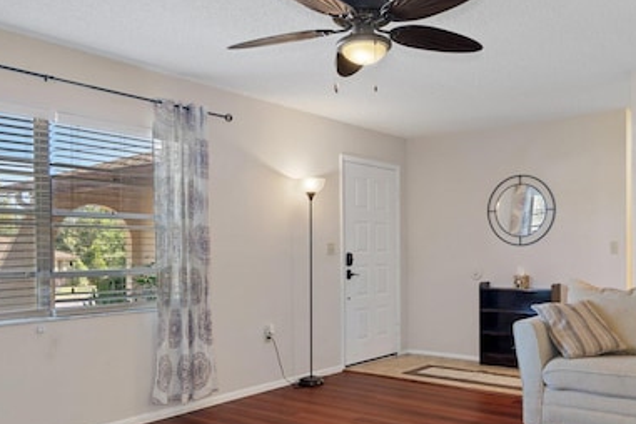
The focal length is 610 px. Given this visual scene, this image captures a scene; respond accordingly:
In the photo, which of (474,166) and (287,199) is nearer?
(287,199)

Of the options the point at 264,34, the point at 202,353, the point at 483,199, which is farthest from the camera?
the point at 483,199

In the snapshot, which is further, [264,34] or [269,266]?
[269,266]

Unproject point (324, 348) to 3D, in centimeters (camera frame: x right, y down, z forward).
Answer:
(7, 130, 574)

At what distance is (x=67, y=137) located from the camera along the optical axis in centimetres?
409

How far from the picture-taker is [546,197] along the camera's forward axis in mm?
5925

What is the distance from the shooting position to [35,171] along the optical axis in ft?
12.8

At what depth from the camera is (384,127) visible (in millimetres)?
6386

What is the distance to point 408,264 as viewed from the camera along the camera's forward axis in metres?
6.91

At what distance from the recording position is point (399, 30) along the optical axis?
2826 mm

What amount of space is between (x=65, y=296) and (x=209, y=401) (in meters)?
1.36

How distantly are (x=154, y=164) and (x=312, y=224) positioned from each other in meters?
1.74

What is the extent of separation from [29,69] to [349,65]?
6.58 ft

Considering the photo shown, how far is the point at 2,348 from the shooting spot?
12.0 ft

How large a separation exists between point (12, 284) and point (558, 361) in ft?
10.9

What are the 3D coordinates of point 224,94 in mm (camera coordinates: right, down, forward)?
(-732, -934, 5004)

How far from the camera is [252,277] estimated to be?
5111 mm

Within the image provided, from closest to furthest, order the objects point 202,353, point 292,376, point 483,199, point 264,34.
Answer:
point 264,34 < point 202,353 < point 292,376 < point 483,199

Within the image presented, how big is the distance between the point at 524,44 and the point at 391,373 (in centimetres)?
328

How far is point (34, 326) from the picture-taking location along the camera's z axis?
382 centimetres

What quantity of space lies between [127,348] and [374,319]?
2869 millimetres

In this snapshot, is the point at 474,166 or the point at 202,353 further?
the point at 474,166

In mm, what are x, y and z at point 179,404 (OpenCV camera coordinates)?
(-999, 1408, 4479)
